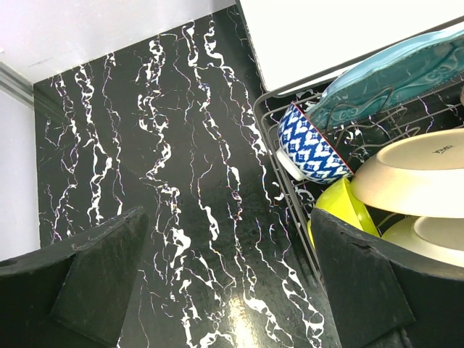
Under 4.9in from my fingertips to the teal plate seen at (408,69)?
no
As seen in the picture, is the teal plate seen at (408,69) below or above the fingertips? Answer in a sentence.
The teal plate seen at (408,69) appears above the fingertips in the picture.
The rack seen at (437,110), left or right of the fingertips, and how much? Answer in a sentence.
The arm's lateral step to align the jaws with the rack is 11.9in right.
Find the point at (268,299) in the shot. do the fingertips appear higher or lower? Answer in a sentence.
The fingertips are higher in the shot.
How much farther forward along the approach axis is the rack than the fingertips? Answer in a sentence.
The rack lies ahead of the gripper tips, along the gripper axis, by 10.3in.
